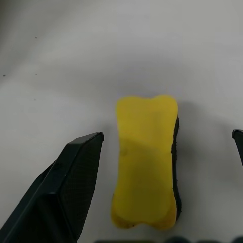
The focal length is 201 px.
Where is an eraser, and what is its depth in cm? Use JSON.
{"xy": [147, 159], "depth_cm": 9.9}
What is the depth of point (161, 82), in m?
0.138
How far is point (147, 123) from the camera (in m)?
0.107
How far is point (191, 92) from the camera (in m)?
0.133
